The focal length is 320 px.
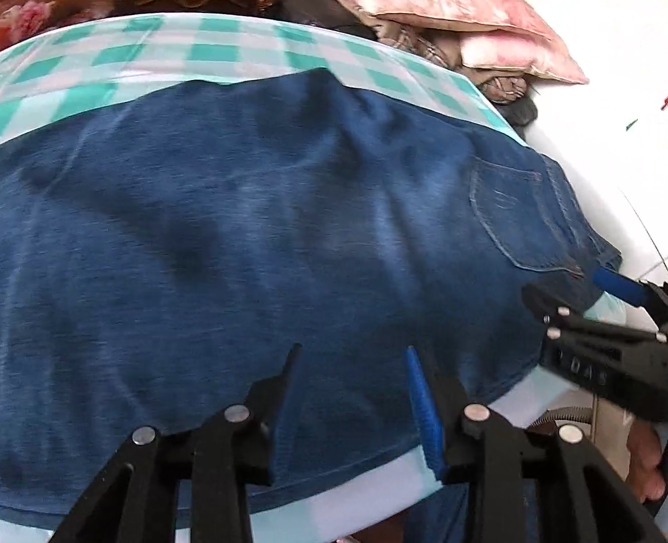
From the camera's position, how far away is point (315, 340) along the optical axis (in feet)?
0.487

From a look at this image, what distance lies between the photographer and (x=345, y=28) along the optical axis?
578 millimetres

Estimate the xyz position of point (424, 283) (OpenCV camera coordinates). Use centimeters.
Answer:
(5.4, 0.7, 18.8)

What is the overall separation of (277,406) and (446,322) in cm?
12.6

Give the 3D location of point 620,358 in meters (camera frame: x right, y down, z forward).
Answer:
(0.129, 0.040, 0.098)

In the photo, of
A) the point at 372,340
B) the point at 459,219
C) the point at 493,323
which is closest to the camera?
the point at 372,340

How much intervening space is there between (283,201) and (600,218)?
1.100 meters

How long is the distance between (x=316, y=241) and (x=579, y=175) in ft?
3.676

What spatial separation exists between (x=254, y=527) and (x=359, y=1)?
894mm

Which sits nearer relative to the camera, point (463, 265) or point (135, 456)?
point (135, 456)

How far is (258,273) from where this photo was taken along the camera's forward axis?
15.6 centimetres

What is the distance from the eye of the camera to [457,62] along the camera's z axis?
2.390ft

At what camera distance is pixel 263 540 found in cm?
10.0

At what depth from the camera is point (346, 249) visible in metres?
0.181

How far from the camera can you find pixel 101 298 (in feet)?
0.395

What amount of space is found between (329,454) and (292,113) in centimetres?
22.0

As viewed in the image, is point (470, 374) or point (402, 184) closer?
point (470, 374)

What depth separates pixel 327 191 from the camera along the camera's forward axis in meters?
0.197

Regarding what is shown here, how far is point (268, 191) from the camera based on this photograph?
0.588ft

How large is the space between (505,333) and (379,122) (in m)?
0.196

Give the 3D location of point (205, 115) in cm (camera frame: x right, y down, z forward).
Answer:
(-8.8, -10.4, 18.6)

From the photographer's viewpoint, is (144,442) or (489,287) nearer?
(144,442)

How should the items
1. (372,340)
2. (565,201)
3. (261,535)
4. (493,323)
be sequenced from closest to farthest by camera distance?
(261,535) < (372,340) < (493,323) < (565,201)
